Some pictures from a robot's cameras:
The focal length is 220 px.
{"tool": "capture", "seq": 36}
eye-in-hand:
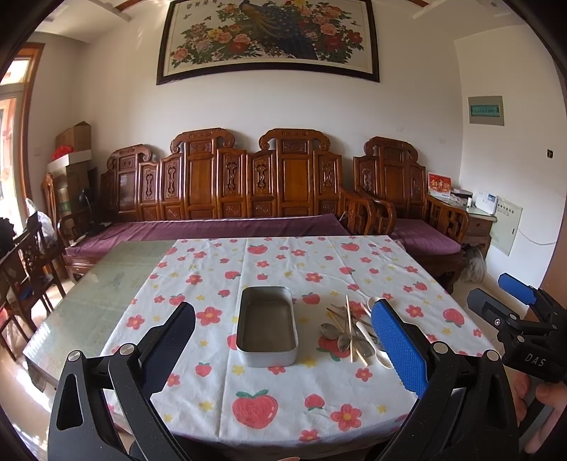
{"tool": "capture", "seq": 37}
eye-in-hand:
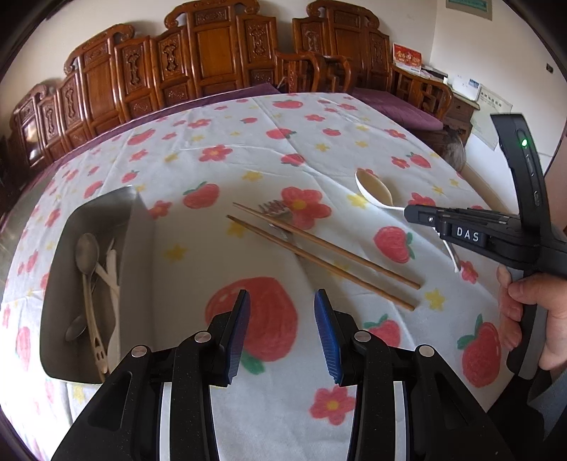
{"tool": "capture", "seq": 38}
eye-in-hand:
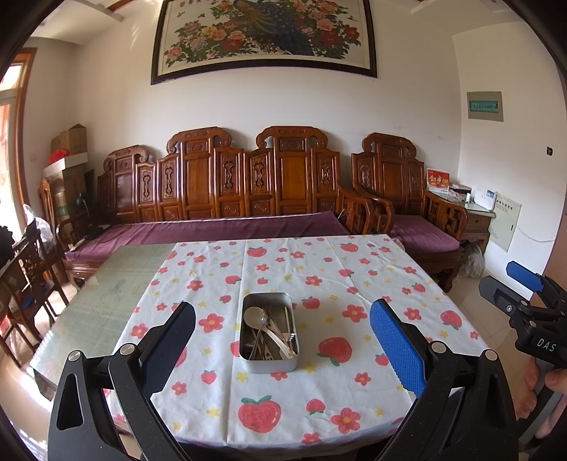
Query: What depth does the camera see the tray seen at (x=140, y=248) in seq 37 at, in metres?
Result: 0.2 m
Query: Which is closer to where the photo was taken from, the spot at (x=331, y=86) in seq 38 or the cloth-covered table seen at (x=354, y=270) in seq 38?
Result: the cloth-covered table seen at (x=354, y=270) in seq 38
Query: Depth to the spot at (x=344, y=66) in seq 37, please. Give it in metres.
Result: 0.6 m
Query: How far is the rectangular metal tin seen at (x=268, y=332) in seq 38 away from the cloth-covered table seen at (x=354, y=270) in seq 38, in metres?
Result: 0.4 m
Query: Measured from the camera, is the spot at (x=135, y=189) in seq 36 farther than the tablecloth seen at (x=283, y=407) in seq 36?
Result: yes
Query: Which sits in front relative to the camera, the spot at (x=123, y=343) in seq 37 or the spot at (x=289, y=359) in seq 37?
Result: the spot at (x=123, y=343) in seq 37
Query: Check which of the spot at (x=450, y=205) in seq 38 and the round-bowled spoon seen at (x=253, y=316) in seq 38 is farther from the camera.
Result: the spot at (x=450, y=205) in seq 38
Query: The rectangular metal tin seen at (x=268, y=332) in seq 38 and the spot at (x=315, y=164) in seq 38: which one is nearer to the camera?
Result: the rectangular metal tin seen at (x=268, y=332) in seq 38
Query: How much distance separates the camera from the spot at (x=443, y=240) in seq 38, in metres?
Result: 1.1 m
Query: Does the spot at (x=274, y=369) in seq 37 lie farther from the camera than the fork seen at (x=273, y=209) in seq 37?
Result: no
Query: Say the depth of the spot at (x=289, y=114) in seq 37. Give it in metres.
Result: 0.4 m
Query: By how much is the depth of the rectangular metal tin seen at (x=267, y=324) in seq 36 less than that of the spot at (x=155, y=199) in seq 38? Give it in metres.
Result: 1.0 m
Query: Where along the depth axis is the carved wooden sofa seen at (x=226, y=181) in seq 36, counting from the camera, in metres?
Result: 1.5 m
